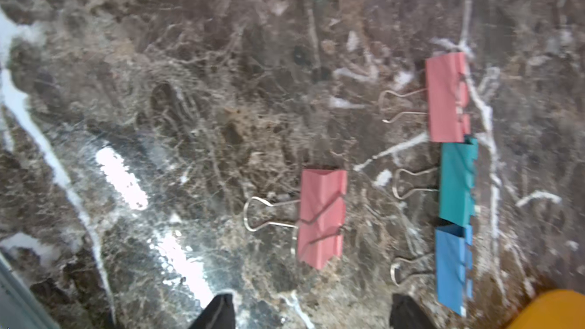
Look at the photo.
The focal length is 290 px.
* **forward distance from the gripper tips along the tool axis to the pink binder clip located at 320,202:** 0.07 metres
